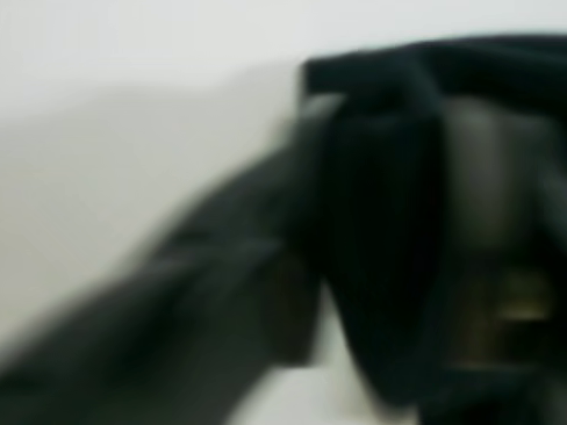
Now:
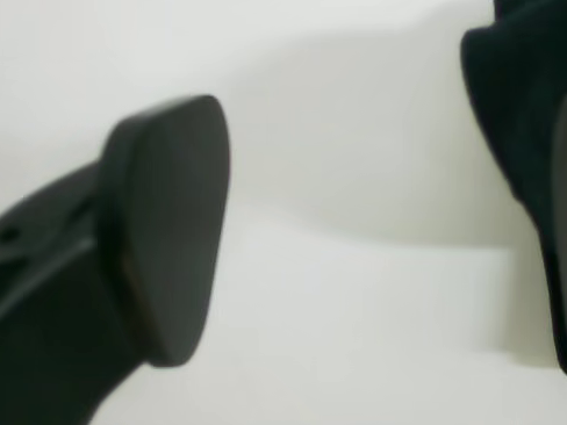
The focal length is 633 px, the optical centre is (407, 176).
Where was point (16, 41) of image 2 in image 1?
out of view
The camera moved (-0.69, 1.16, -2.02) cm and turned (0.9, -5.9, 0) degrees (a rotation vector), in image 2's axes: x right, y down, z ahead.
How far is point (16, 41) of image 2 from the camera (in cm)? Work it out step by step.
In image 1: out of view, so can't triangulate
Depth by eye ~ 21.6 cm
